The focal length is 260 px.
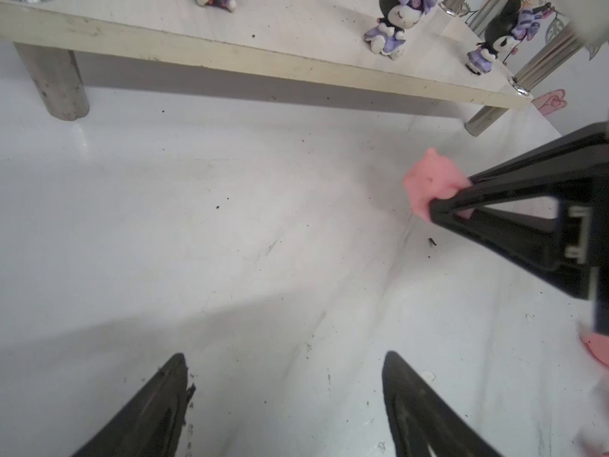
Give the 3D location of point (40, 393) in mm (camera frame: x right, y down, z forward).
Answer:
(-108, 63, 98)

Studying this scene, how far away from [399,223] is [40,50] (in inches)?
10.09

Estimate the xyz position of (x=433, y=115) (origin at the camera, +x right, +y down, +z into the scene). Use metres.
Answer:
(0.174, -0.143, 0.358)

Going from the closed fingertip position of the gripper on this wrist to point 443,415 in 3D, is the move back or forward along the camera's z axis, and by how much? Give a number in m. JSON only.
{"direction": "back", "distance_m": 0.026}

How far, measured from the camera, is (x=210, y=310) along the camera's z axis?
0.453 feet

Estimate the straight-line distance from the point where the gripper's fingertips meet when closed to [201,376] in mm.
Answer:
55

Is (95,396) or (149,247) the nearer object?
(95,396)

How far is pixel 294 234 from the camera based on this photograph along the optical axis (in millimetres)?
183

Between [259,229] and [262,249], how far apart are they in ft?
0.04

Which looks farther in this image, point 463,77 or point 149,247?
point 463,77

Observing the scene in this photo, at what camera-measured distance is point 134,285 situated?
0.13m

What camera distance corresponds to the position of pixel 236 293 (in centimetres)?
14.8

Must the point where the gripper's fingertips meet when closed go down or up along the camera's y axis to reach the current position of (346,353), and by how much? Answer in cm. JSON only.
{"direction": "down", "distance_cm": 2.2}

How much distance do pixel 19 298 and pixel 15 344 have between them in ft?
0.06

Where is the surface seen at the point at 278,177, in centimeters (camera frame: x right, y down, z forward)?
(-2.1, -3.8, 20.0)

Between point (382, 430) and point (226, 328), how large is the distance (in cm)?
10.1

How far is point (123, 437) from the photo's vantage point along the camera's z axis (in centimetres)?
5.8

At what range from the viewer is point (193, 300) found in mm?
137

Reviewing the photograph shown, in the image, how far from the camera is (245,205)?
0.18m

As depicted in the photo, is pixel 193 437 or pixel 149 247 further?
pixel 149 247

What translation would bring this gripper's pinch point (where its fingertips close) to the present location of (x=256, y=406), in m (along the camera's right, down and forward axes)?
(-0.017, 0.034, 0.033)

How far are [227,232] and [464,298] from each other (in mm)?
197

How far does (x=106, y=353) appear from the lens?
112 mm

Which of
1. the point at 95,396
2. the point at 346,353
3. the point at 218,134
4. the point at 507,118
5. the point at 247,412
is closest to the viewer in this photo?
the point at 95,396

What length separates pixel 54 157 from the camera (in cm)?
13.8

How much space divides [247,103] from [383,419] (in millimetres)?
237

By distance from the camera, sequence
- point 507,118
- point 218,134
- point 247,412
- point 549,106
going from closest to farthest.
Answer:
point 247,412 < point 218,134 < point 507,118 < point 549,106
